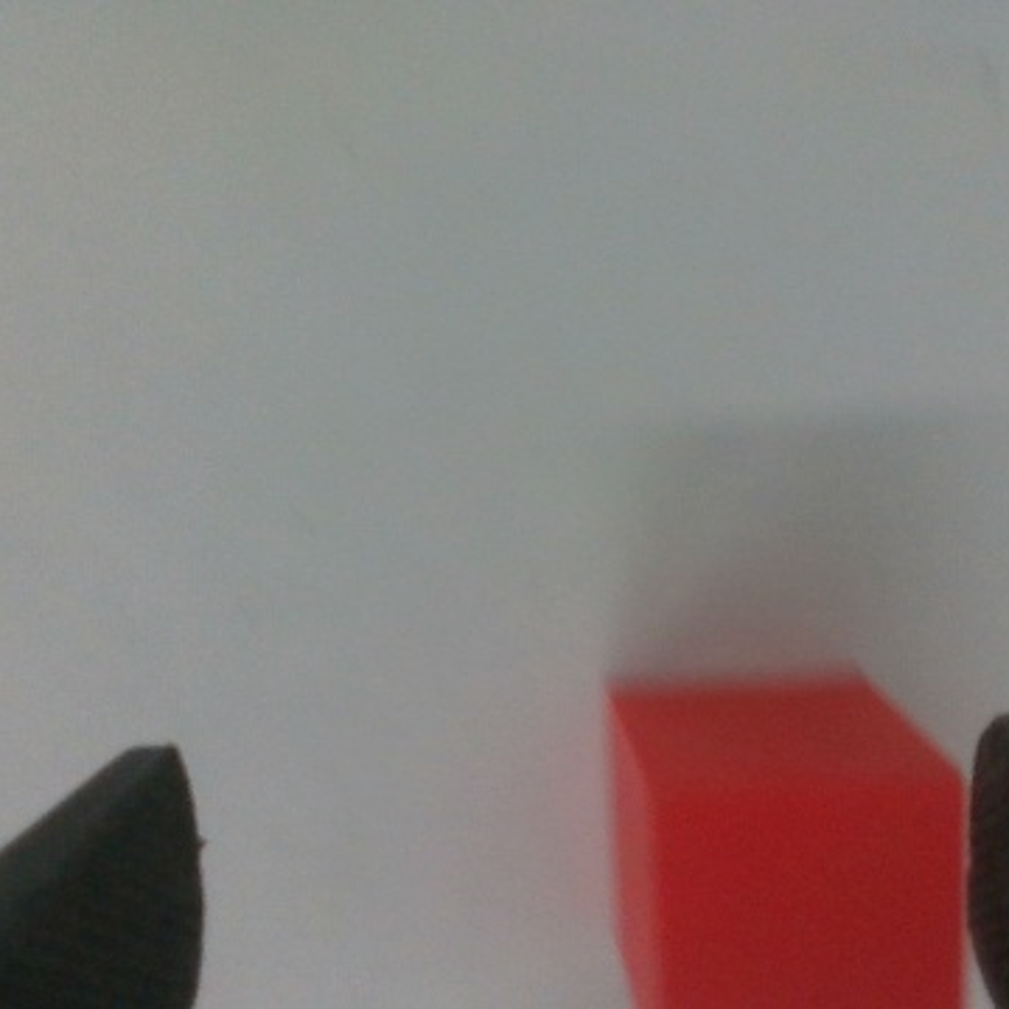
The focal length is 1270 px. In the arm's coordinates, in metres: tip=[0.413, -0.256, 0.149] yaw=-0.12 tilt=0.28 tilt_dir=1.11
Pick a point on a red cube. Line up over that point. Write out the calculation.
Red cube: at (786, 786)
Going straight down, the gripper lands at: (528, 594)
Offset right in the picture ≈ 0.033 m
Offset up in the picture ≈ -0.019 m
Picture right, in the arm's axes = (cos(yaw), sin(yaw)) = (cos(-0.12), sin(-0.12)) = (0.993, -0.120)
Picture up, in the arm's axes = (-sin(yaw), cos(yaw)) = (0.120, 0.993)
Move = offset right × picture right + offset up × picture up = 0.033 × (0.993, -0.120) + (-0.019) × (0.120, 0.993) = (0.030, -0.023) m
Target = tip + move = (0.413, -0.256) + (0.030, -0.023) = (0.443, -0.279) m
Length of the move = √(0.030² + (-0.023)²) = 0.038 m
Lined up before the move (within 0.02 m)? 0.038 ≥ 0.02, so no
